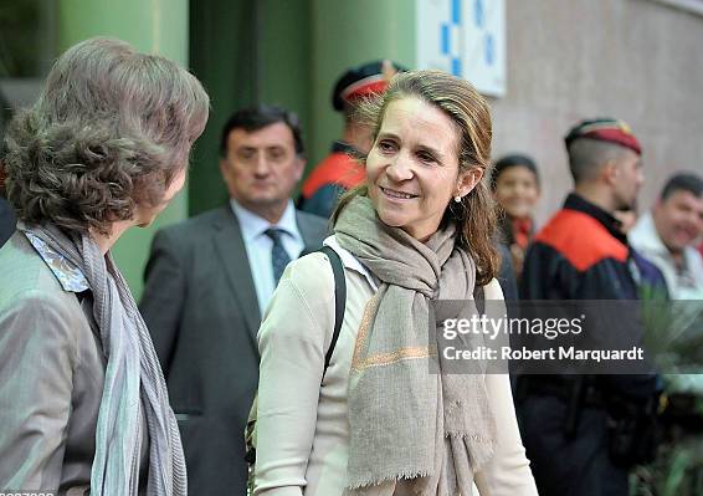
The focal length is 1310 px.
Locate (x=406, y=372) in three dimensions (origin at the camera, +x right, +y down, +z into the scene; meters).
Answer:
(0.12, 0.28, 2.93)

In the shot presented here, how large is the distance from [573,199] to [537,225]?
10.8 feet

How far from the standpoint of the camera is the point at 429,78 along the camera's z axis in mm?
3139

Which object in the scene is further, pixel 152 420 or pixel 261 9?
pixel 261 9

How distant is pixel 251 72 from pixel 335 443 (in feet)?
18.7

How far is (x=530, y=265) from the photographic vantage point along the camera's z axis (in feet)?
19.0

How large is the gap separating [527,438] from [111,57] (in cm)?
354

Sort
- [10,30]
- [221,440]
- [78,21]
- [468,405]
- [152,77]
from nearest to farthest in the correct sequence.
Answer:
[152,77] → [468,405] → [221,440] → [78,21] → [10,30]

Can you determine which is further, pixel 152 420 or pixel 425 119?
pixel 425 119

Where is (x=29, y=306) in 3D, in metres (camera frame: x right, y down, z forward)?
(-0.57, 0.10, 2.33)

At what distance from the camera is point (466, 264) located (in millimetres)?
3211

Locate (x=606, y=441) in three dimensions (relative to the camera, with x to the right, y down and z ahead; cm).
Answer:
(109, 83, 562)

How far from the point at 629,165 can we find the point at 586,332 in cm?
108

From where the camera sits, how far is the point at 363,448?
2.86m

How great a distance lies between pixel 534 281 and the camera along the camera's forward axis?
5.74m

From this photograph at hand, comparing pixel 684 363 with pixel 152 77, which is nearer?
pixel 152 77

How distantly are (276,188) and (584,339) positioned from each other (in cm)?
144

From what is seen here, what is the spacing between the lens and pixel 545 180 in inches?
370

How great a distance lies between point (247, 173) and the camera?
5628 mm

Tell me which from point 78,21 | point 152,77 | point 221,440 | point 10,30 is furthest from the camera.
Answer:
point 10,30

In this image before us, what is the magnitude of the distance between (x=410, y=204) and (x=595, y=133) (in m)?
3.32

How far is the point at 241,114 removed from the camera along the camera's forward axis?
18.9ft

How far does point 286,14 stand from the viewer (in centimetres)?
825
